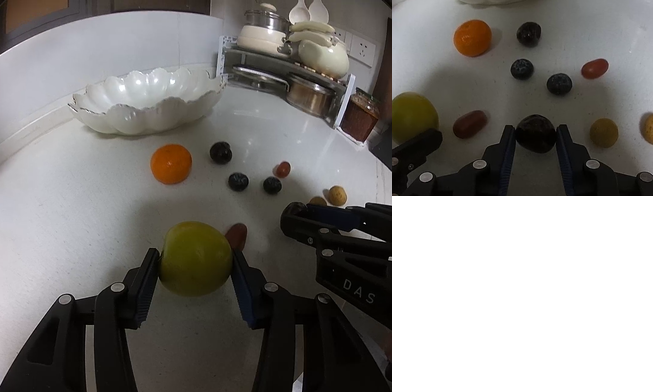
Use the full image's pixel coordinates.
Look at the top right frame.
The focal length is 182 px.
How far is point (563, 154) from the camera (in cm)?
9.1
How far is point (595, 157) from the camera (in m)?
0.13
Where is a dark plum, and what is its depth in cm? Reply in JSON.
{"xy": [536, 133], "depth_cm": 11.2}
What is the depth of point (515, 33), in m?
0.23
